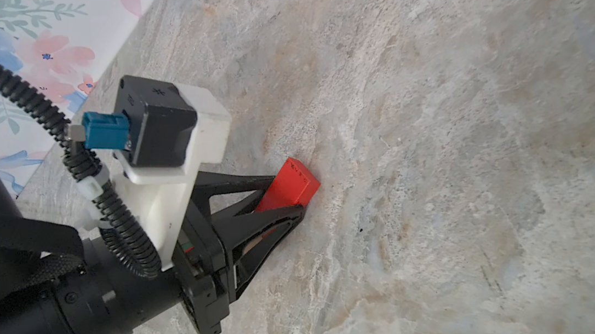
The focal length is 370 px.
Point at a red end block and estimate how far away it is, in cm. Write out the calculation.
Position in the image: (292, 189)
Endpoints: (272, 182), (307, 205)
Size in the image = √((307 − 272)² + (205 − 182)²) = 42 px
True size ≈ 3.3 cm
Distance from the camera = focal length × true size / size in the image = 370 × 3.3 / 42 = 29.1 cm
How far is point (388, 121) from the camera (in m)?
0.257
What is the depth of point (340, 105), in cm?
28.4
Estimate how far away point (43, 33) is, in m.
0.528
